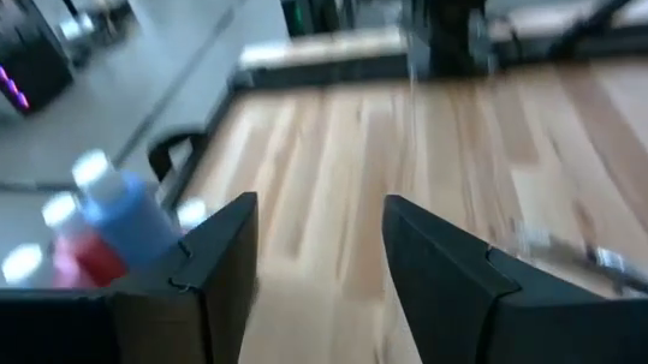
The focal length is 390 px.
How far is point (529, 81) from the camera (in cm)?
54.2
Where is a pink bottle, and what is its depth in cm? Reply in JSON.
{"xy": [36, 269], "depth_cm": 26.7}
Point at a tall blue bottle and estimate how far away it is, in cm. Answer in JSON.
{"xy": [130, 220], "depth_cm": 28.7}
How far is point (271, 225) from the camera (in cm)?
46.3
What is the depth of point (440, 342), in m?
0.075
